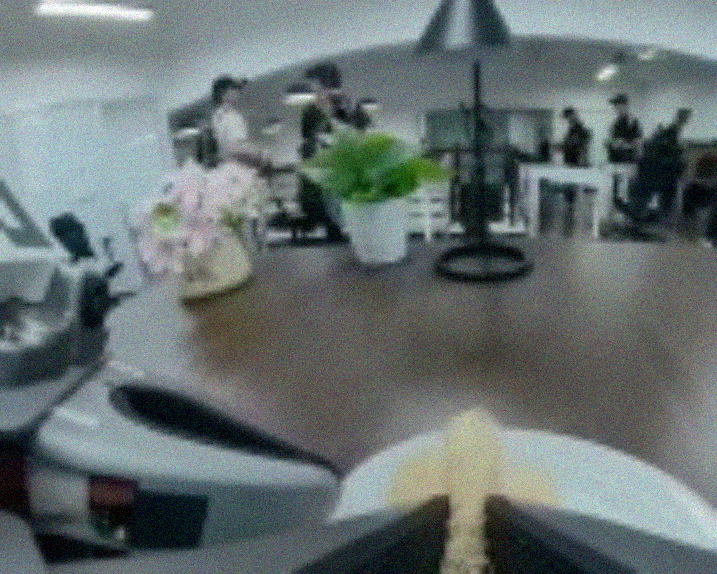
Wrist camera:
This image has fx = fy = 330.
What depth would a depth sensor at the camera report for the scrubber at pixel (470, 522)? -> Roughly 0.09 m
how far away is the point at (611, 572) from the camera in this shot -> Roughly 0.04 m
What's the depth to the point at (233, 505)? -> Roughly 0.08 m
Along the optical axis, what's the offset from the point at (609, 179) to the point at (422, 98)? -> Roughly 1.17 m
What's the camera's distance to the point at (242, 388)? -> Roughly 0.27 m
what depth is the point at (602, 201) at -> Roughly 2.74 m
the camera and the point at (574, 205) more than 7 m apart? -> No
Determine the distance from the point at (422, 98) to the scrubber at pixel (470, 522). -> Roughly 4.49 m
